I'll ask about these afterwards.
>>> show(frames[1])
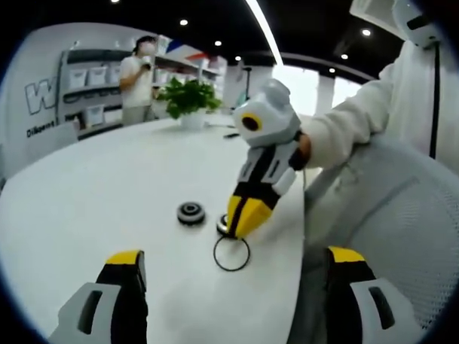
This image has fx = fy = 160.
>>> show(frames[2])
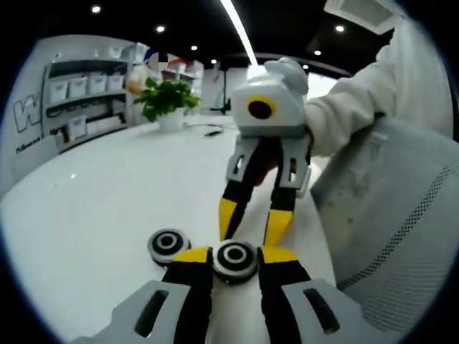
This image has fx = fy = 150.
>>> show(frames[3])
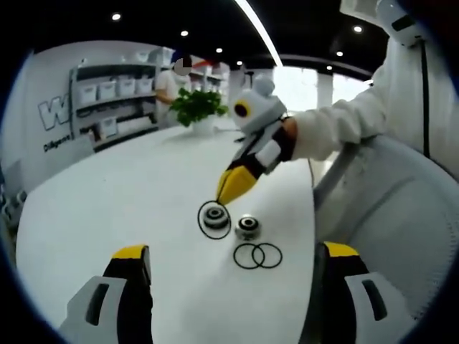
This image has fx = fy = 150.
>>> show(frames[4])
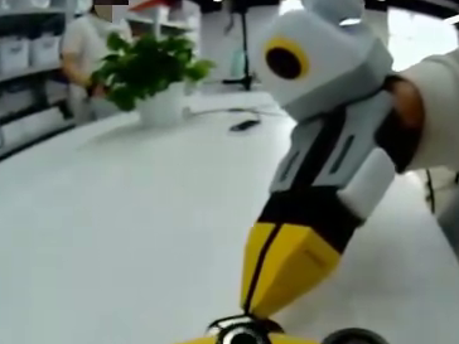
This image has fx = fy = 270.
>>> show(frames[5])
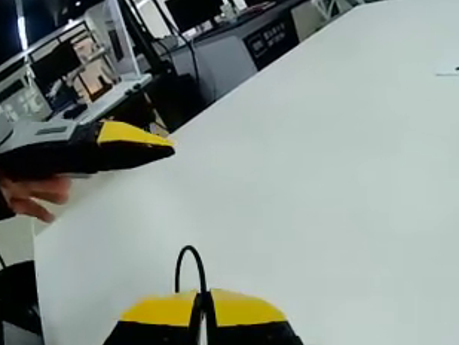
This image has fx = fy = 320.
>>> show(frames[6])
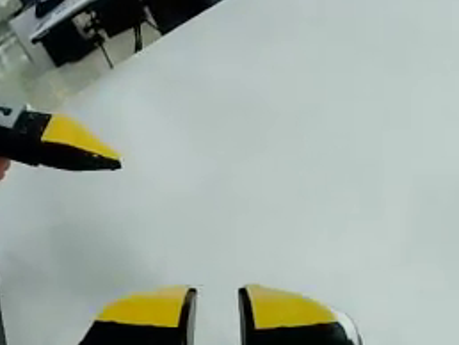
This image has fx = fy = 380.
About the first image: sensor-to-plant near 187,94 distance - 75.1 cm
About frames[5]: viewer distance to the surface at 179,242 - 32.7 cm
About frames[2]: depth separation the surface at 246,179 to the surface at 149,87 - 45.7 cm
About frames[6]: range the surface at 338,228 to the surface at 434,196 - 6.1 cm
